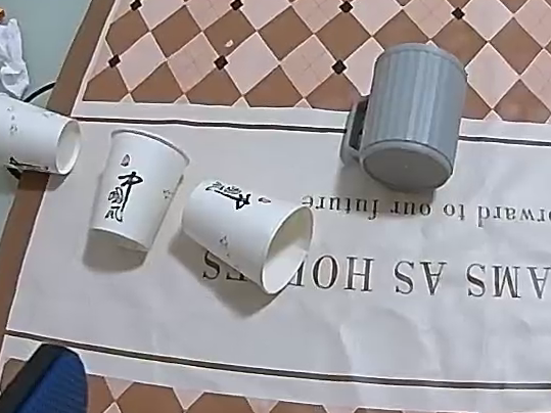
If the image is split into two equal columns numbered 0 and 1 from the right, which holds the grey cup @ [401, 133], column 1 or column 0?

column 0

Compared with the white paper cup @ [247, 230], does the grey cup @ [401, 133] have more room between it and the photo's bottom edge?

yes

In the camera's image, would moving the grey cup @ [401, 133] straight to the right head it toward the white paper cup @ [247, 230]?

no

